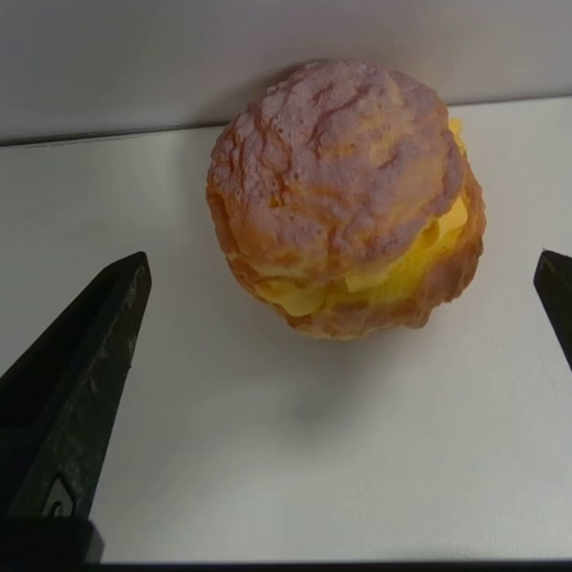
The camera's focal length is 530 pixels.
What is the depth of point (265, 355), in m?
0.18
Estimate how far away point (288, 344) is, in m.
0.18
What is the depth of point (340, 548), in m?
0.17
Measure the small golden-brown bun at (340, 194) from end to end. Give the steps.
Physical span ≈ 7.2 cm
Endpoints: (292, 74), (394, 325)
Apparent span = √((394 - 292)² + (325 - 74)²) = 271 px
